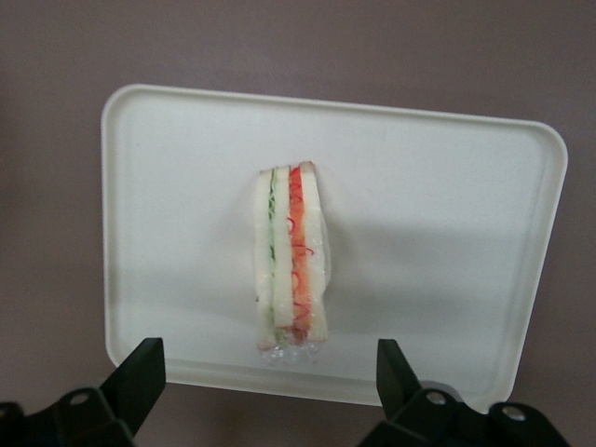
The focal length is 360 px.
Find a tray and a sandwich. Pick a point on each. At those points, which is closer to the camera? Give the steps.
Tray: at (437, 234), depth ≈ 31.4 cm
Sandwich: at (291, 262), depth ≈ 25.5 cm
Depths: 25.5 < 31.4
Closer: sandwich
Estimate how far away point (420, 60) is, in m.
0.288
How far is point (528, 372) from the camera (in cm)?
33.6
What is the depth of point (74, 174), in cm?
32.0
